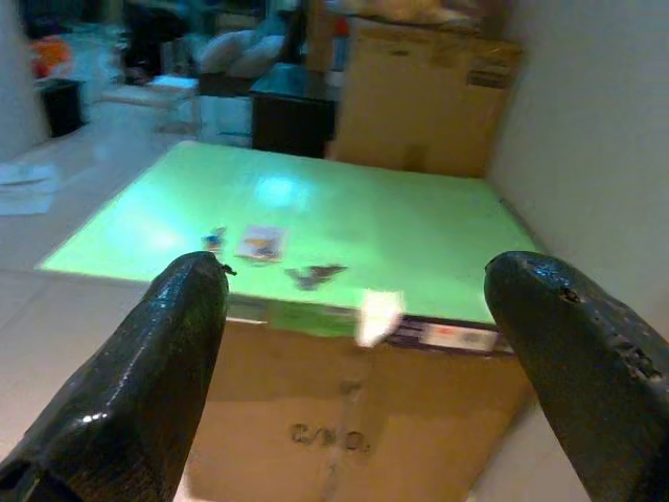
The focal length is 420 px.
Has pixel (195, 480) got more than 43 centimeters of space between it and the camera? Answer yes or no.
Yes.

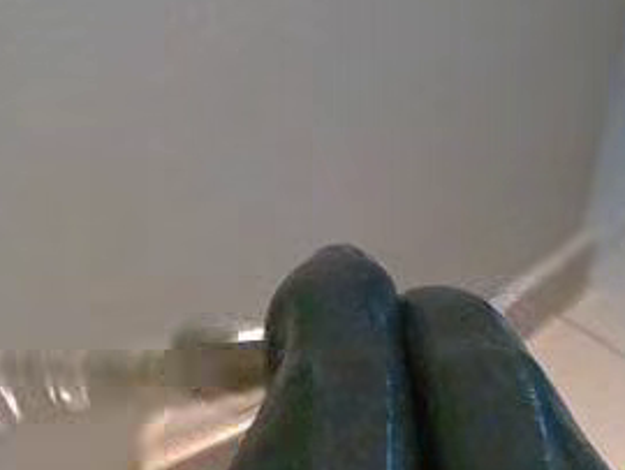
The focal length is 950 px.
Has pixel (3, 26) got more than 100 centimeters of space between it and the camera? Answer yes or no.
No.

